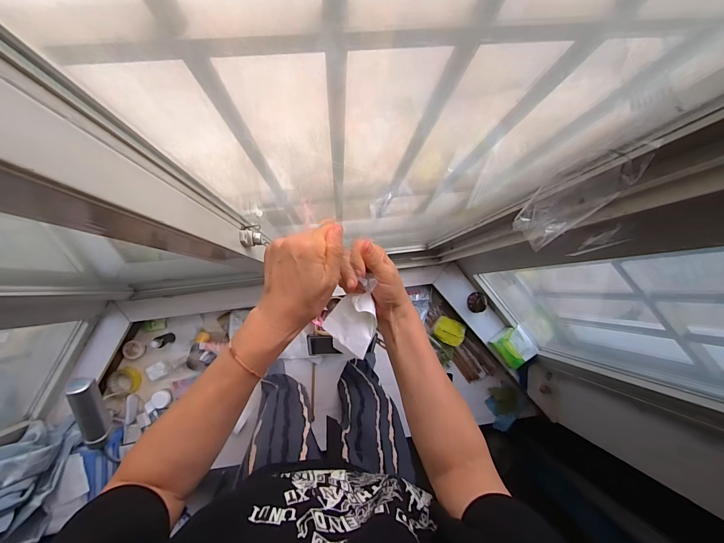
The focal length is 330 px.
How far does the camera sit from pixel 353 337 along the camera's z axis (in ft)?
1.347

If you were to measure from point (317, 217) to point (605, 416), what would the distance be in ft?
3.980

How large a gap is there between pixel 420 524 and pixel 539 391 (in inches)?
46.01

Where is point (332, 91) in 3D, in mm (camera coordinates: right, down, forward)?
(-34, -207, 384)

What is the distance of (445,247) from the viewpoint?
120.7 cm

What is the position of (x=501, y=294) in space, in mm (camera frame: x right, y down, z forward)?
(544, 91, 1298)

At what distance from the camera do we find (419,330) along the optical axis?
0.424 meters

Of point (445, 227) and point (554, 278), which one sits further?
point (554, 278)

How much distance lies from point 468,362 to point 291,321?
1239mm

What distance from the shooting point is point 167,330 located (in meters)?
1.315

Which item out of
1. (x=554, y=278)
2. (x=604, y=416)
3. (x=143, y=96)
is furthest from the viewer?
(x=554, y=278)

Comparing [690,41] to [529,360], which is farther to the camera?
[529,360]

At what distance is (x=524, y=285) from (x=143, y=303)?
145.4 cm

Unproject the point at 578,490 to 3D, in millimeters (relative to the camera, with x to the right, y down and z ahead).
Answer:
(786, 795, 1210)

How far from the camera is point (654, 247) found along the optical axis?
73.0 centimetres

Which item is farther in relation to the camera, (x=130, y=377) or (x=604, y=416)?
(x=130, y=377)

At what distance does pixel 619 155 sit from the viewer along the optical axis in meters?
0.394

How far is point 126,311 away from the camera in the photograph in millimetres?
1214

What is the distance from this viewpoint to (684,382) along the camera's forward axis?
0.851 metres

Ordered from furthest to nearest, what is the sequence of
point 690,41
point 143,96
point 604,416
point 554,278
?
point 554,278 → point 604,416 → point 143,96 → point 690,41

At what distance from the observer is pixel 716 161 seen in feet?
1.215

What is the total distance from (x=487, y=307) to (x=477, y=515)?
3.557ft

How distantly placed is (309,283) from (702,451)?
107.0 centimetres
